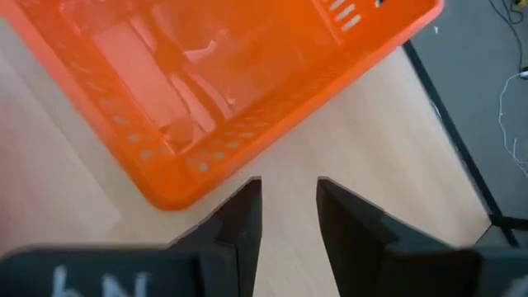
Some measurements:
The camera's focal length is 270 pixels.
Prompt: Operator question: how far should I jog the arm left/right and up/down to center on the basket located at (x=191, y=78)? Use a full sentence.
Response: For the TCP to aim directly at the basket, the required in-plane correction is 8.0 centimeters left and 2.8 centimeters up.

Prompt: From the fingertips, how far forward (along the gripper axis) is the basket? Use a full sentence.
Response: The forward distance from the fingertips along the approach axis to the basket is 17.7 centimeters.

